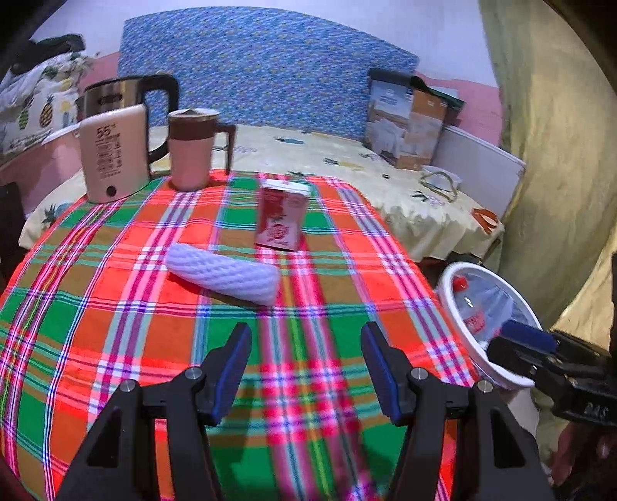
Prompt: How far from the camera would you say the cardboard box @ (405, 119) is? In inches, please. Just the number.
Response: 40.2

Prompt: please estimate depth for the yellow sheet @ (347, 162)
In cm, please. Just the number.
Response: 98.8

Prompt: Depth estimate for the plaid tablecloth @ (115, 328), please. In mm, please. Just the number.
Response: 151

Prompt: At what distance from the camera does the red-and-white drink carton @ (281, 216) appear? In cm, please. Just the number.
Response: 25.8

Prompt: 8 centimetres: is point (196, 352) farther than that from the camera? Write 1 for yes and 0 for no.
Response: 1

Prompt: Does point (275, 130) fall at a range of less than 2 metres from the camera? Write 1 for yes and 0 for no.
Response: 1

